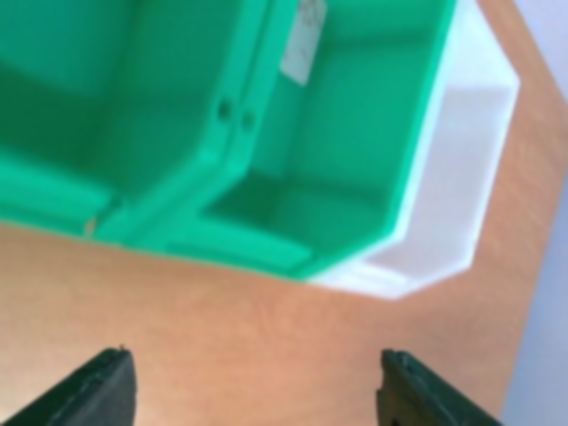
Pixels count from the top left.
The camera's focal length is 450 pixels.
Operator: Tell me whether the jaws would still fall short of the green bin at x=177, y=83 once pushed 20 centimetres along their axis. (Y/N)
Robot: N
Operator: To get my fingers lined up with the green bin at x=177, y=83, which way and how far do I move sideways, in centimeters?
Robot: 2.9 to the left
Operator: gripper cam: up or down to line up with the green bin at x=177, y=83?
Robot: up
